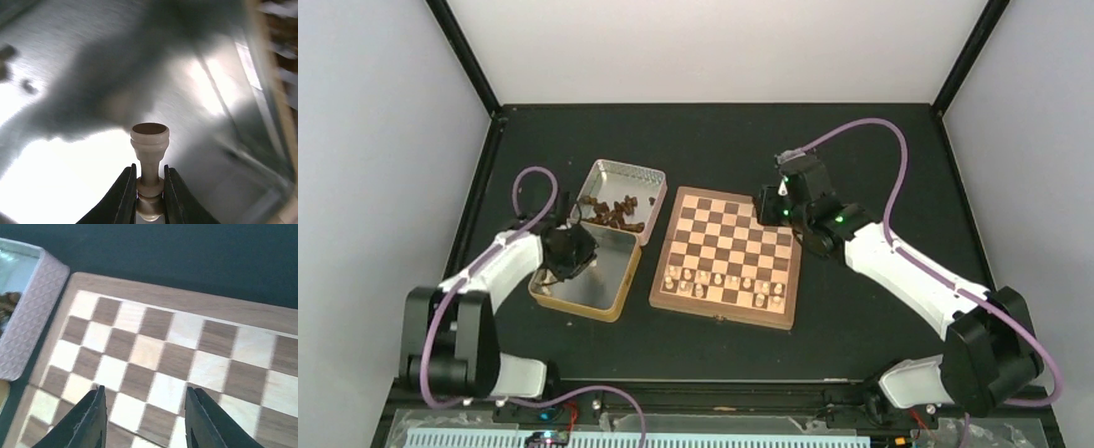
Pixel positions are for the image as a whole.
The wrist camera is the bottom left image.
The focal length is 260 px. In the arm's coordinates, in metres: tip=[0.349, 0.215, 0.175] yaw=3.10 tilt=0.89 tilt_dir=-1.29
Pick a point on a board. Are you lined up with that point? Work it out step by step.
Board: at (213, 341)
Spot straight below the gripper: (209, 408)
Gap right in the picture ≈ 0.012 m
Gap up in the picture ≈ 0.057 m
Picture right, in the arm's axes = (cos(yaw), sin(yaw)) = (cos(3.10), sin(3.10)) = (-0.999, 0.042)
Picture up, in the arm's axes = (-sin(yaw), cos(yaw)) = (-0.042, -0.999)
Move = gap right × picture right + gap up × picture up = 0.012 × (-0.999, 0.042) + 0.057 × (-0.042, -0.999) = (-0.014, -0.056) m
Goal = tip + move = (0.349, 0.215) + (-0.014, -0.056) = (0.335, 0.159) m
Distance to move = √((-0.014)² + (-0.056)²) = 0.058 m
Lined up (within 0.02 m)? 0.058 ≥ 0.02, so no
